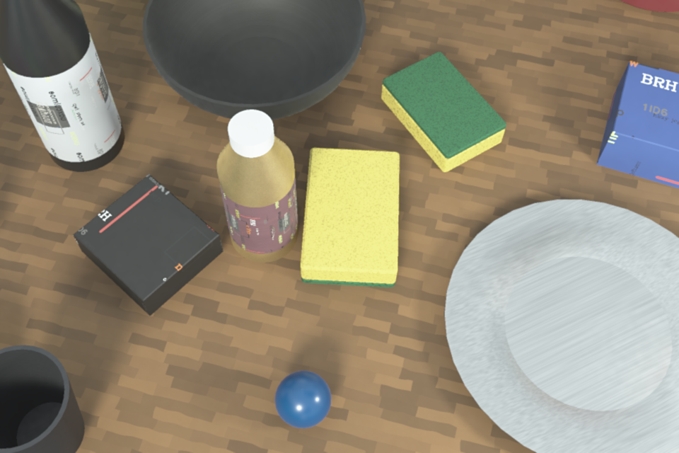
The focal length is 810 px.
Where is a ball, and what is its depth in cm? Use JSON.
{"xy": [303, 399], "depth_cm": 55.3}
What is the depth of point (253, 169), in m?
0.554
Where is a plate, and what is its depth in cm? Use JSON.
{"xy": [571, 328], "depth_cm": 62.1}
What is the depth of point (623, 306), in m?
0.630
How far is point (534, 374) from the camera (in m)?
0.602
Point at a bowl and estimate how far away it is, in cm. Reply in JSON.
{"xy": [254, 51], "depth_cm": 75.6}
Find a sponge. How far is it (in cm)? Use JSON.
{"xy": [351, 218], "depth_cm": 64.1}
